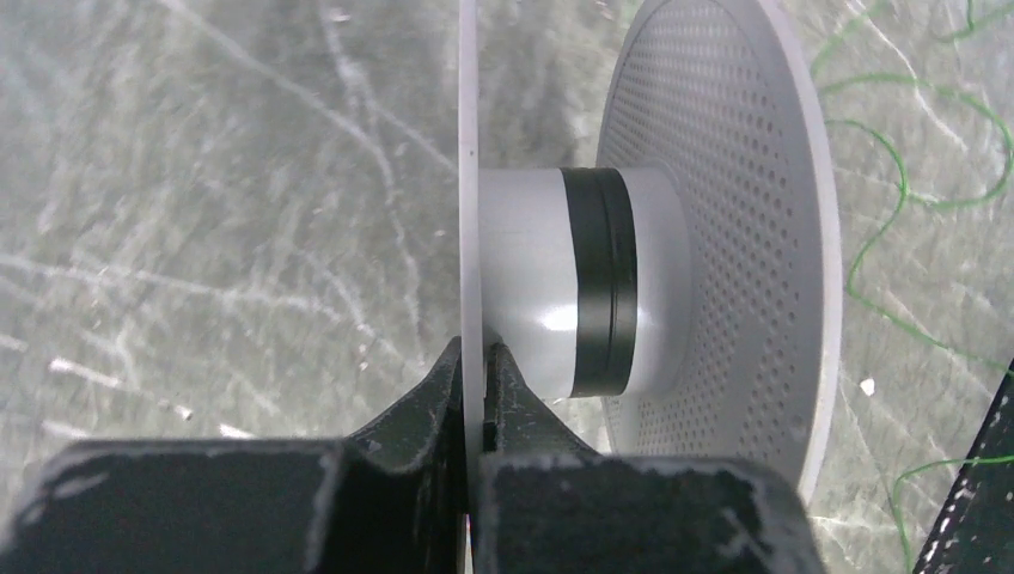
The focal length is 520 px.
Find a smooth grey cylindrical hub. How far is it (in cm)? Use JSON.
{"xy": [582, 230], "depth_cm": 14.7}
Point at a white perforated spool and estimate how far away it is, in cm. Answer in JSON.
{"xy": [713, 110], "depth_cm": 13.5}
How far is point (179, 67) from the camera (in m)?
0.306
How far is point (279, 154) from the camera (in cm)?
30.9
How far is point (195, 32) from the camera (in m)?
0.305
